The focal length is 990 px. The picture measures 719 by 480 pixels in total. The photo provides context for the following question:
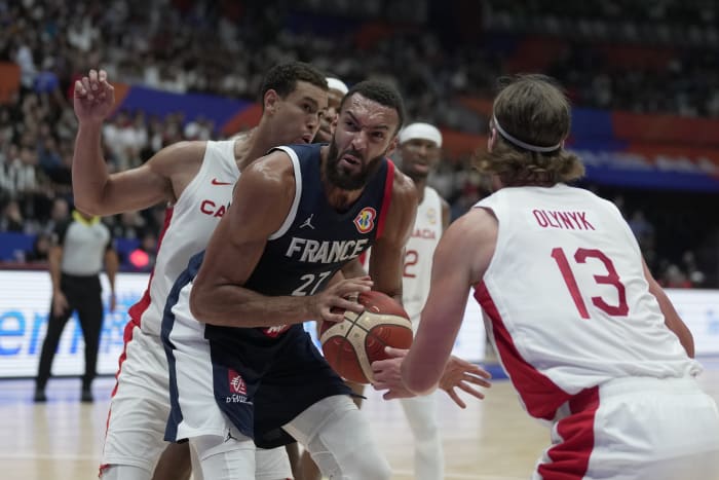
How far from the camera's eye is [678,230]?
83.4ft

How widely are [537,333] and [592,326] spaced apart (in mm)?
140

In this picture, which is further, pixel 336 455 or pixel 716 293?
pixel 716 293

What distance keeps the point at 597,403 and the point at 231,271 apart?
53.9 inches

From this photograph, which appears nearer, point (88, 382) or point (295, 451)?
point (295, 451)

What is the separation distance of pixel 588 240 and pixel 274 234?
117 centimetres

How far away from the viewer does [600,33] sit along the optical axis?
2983 centimetres

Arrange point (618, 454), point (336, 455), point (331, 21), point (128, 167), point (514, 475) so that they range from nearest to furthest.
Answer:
point (618, 454), point (336, 455), point (514, 475), point (128, 167), point (331, 21)

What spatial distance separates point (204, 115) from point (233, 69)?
293 centimetres

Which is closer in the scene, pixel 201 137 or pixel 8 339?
pixel 8 339

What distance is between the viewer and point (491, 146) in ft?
9.16

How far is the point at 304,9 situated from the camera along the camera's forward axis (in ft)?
86.7

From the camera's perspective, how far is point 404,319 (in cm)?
351

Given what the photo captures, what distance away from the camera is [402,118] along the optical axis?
11.9ft

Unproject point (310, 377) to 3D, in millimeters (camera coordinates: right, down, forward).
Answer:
(-185, 521, 3748)

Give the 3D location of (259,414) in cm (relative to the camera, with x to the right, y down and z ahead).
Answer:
(-37, 64, 362)

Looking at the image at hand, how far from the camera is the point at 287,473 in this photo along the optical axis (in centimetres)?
386

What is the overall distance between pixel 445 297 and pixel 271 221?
0.91 m

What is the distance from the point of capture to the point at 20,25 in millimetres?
16422

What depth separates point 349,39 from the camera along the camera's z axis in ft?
86.6

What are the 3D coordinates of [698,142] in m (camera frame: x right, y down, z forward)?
(8.85, -2.54, 25.78)

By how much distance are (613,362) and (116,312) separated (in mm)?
9466

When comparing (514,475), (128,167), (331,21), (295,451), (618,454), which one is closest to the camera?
(618,454)
